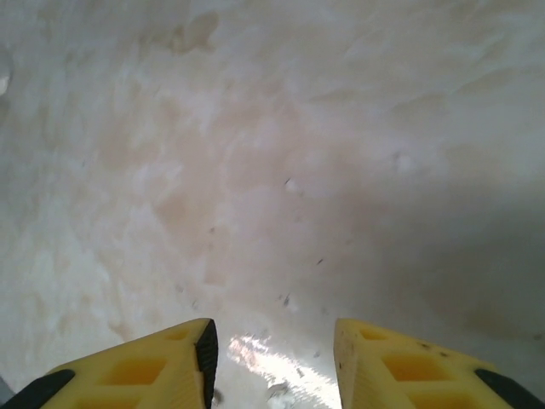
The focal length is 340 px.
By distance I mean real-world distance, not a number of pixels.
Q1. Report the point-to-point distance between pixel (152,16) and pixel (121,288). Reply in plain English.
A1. Approximately 191 mm.

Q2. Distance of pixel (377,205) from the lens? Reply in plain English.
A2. It's about 139 mm away.

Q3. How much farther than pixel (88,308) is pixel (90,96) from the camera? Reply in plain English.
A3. By about 42 mm.

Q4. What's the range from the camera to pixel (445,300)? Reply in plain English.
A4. The depth is 122 mm.

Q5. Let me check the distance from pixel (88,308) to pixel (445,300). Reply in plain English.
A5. That's roughly 212 mm.

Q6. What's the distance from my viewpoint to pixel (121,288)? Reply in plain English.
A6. Maybe 207 mm.

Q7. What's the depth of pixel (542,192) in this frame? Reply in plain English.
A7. Estimated at 113 mm.

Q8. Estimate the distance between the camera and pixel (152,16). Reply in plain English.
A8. Looks like 240 mm.

